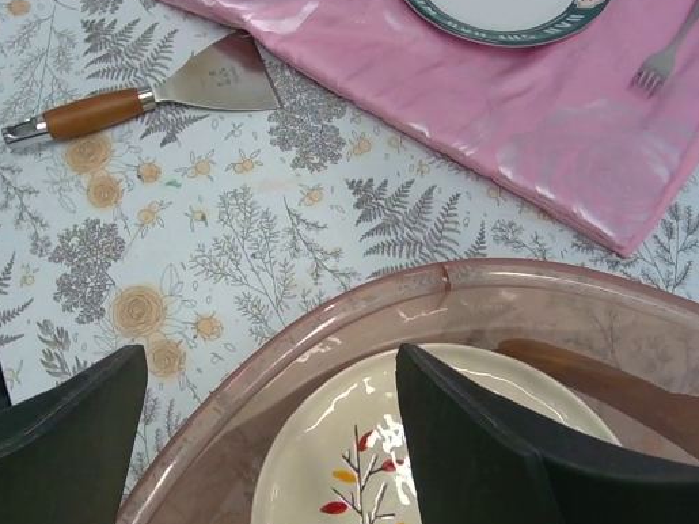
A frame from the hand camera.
1. am I lined up on the plastic bin near <234, 386> to within 50 millimeters
A) No
B) Yes
A) No
2. How far ahead of the fingertips, along the approach axis, is the tree motif near <356, 515>?
9 millimeters.
3. How far forward of the tool tip is the plastic bin near <234, 386>, along the tool axis?
A) 31 millimeters
B) 18 millimeters
C) 52 millimeters
A) 31 millimeters
4. How much do the fingers need to go left or right to get in line with the tree motif near <356, 515>?
A) 45 millimeters right
B) 45 millimeters left
A) 45 millimeters right
